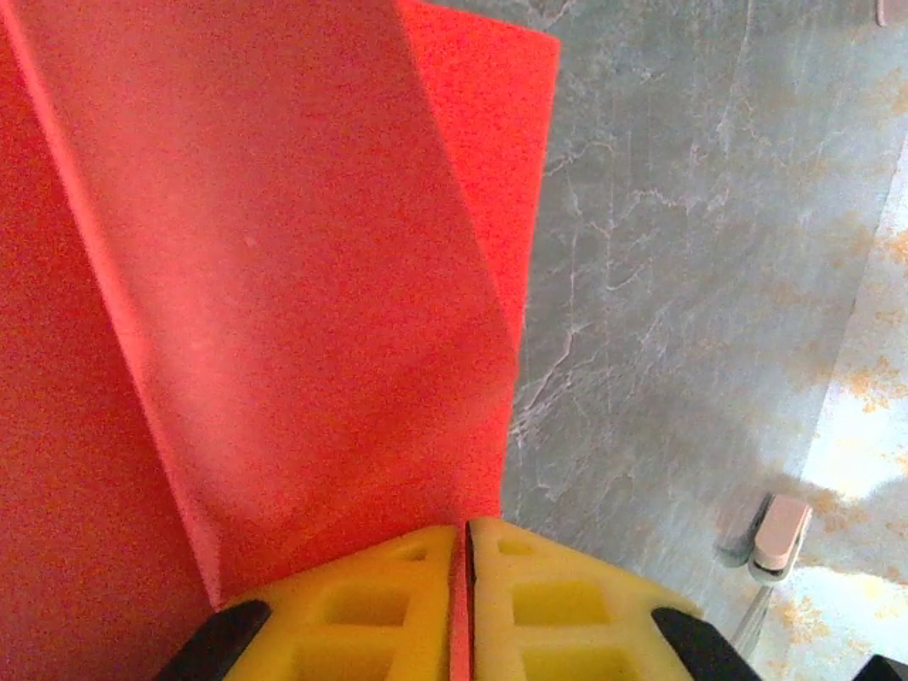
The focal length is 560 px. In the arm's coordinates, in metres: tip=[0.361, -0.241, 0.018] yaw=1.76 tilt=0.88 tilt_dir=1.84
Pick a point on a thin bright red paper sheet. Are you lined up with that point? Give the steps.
Thin bright red paper sheet: pixel (301, 183)
Going straight down, the gripper lands at: (444, 542)
Error right in the picture: about -0.017 m
Error up in the picture: about 0.060 m
Picture right, in the arm's axes = (cos(yaw), sin(yaw)) = (cos(1.76), sin(1.76)) = (-0.188, 0.982)
Picture up, in the arm's axes = (-sin(yaw), cos(yaw)) = (-0.982, -0.188)
Move = error right * picture right + error up * picture up = -0.017 * (-0.188, 0.982) + 0.060 * (-0.982, -0.188) = (-0.056, -0.028) m
Goal = tip + move = (0.361, -0.241) + (-0.056, -0.028) = (0.305, -0.269) m
Distance to move = sqrt((-0.056)^2 + (-0.028)^2) = 0.063 m
Lined up (within 0.02 m)? 0.063 >= 0.02, so no
